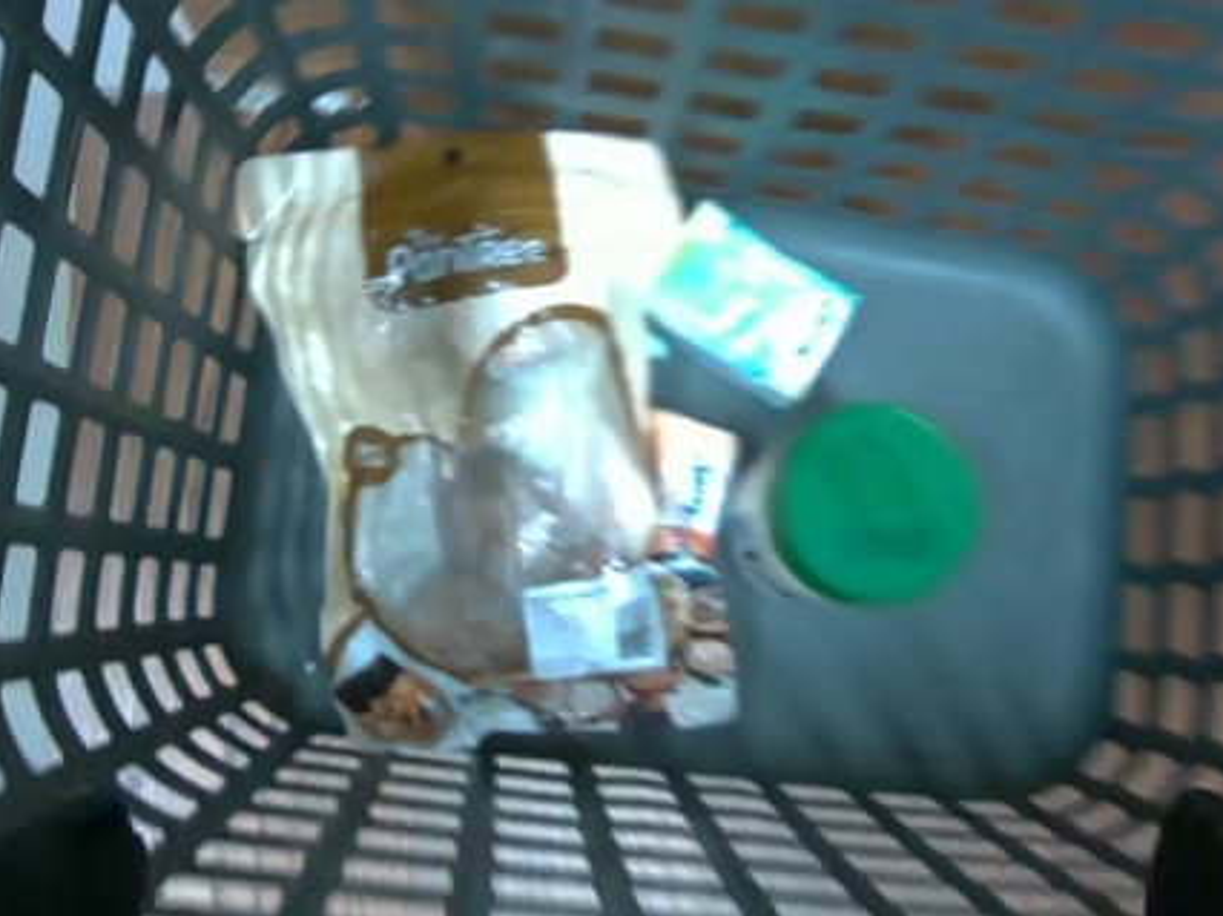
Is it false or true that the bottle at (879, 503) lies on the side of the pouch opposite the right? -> false
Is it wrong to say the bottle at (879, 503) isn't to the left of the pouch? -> no
